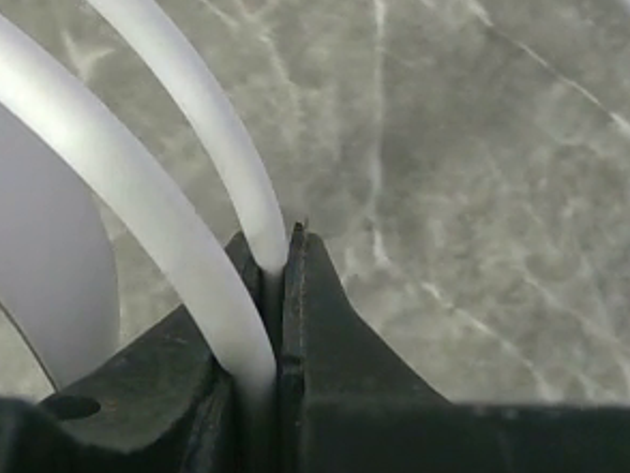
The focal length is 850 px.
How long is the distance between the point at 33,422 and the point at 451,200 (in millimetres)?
409

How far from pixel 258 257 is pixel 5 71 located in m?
0.06

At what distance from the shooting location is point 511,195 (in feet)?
1.42

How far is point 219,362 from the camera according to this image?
9.3 cm

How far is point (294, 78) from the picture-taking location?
457 mm

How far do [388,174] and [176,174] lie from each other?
11.3 cm

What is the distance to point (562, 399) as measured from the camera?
0.41 m

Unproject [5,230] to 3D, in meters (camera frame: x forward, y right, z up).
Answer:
(0.109, -0.040, 0.001)

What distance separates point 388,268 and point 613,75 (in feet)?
0.51

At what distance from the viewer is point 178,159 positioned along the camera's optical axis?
0.45m

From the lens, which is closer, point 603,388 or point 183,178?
point 603,388

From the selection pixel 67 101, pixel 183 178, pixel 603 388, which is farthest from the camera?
pixel 183 178

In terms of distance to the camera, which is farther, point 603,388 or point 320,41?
point 320,41

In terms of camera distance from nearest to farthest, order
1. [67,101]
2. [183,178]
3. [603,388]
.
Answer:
[67,101], [603,388], [183,178]

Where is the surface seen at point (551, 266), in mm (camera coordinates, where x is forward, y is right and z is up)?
(425, 118, -14)

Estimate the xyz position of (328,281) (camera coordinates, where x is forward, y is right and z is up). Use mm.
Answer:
(121, 2, -6)

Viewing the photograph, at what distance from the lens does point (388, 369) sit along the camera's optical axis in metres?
0.09

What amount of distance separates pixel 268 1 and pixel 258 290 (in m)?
0.38

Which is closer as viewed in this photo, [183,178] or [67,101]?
[67,101]

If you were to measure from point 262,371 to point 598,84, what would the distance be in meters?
0.39

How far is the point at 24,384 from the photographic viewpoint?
44.4cm

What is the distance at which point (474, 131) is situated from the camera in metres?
0.44

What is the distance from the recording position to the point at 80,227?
0.390 ft
